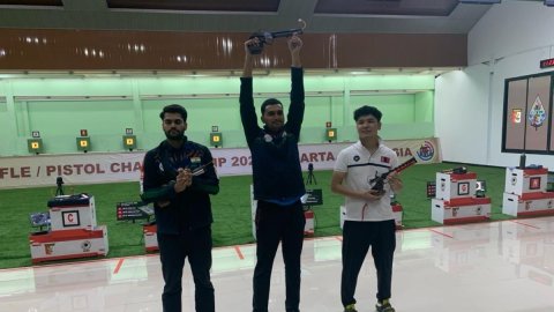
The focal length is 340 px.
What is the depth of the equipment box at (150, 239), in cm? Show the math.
Opposite edges: (149, 223), (151, 252)
Actual span ≈ 35.5 cm
Span in pixels = √((151 - 149)² + (252 - 223)²) = 29 px
Distance = focal length · actual span / span in pixels = 340 · 35.5 / 29 = 416.2 cm
